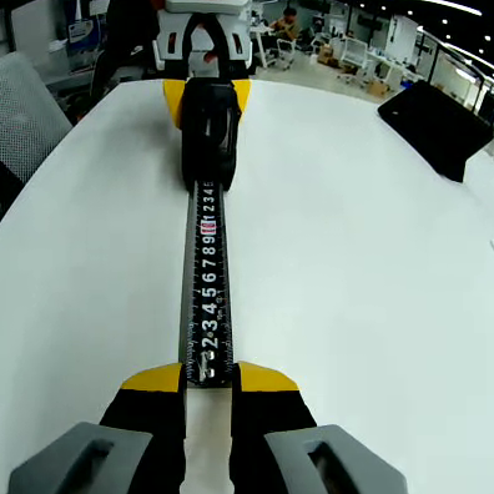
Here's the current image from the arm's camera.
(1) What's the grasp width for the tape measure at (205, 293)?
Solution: about 2.5 cm
